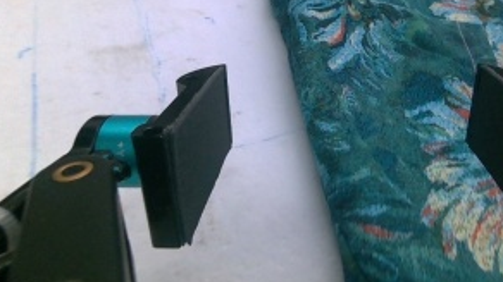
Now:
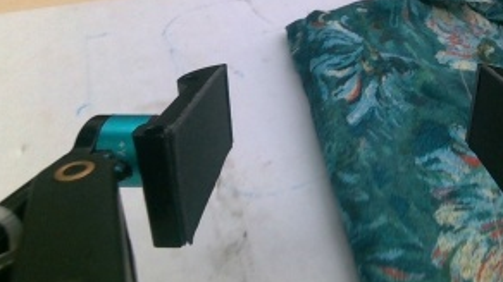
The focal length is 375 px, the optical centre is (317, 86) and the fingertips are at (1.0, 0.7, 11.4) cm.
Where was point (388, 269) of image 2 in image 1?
[369, 226]
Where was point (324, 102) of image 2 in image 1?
[302, 44]
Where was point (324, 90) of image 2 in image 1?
[303, 31]
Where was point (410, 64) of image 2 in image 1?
[402, 12]
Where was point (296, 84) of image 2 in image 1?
[273, 30]
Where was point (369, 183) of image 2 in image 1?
[351, 132]
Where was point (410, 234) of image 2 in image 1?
[397, 189]
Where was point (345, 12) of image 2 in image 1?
out of view
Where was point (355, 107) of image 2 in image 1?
[338, 52]
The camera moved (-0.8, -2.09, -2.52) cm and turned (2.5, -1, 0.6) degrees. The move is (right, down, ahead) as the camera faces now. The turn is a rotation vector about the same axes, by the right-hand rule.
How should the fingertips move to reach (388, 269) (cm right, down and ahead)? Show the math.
Same point in image 1: (369, 226)
Lens distortion: small
Corrected for the turn = (369, 226) rotated by (-2.5, 1, -0.6) degrees = (378, 245)
Parallax in y = 245 - 269 = -24 px
Pixels from centre = 245 - 86 = 159 px
Depth = (focal length · move down - pixels from centre · move ahead) / parallax = (375 · (-2.09) - 159 · (-2.52)) / (-24) = (-783.75 - (-400.68)) / (-24) = -383.07 / (-24) = 16.0 cm
Right of the camera = (x - centre x) · depth / focal length = (388 - 317) · 16.0 / 375 = 3.0 cm
Down from the camera = (y - centre y) · depth / focal length = (269 - 86) · 16.0 / 375 = 7.8 cm
From the fingertips = (right, down, depth) - fingertips = (3.0, 7.8, 16.0) - (1.0, 0.7, 11.4) = (2.0, 7.1, 4.6) cm
Between the fingers? no
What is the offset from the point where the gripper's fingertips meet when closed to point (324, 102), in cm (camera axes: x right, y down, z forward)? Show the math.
Same point in image 1: (302, 44)
Lens distortion: small
Corrected for the turn = (302, 44) rotated by (-2.5, 1, -0.6) degrees = (308, 61)
Parallax in y = 61 - 102 = -41 px
Pixels from centre = 61 - 86 = -25 px
Depth = (focal length · move down - pixels from centre · move ahead) / parallax = (375 · (-2.09) - (-25) · (-2.52)) / (-41) = (-783.75 - 63) / (-41) = -846.75 / (-41) = 20.7 cm
Right of the camera = (x - centre x) · depth / focal length = (324 - 317) · 20.7 / 375 = 0.4 cm
Down from the camera = (y - centre y) · depth / focal length = (102 - 86) · 20.7 / 375 = 0.9 cm
From the fingertips = (right, down, depth) - fingertips = (0.4, 0.9, 20.7) - (1.0, 0.7, 11.4) = (-0.6, 0.2, 9.3) cm
Between the fingers? no
